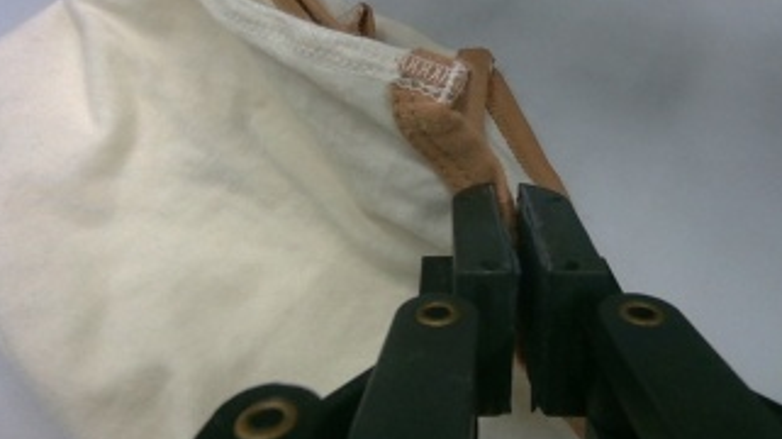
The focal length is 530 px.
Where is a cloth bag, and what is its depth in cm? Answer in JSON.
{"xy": [220, 137], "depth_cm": 16.2}
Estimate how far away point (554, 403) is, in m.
0.080
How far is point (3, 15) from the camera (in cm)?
18.4
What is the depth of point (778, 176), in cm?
19.0
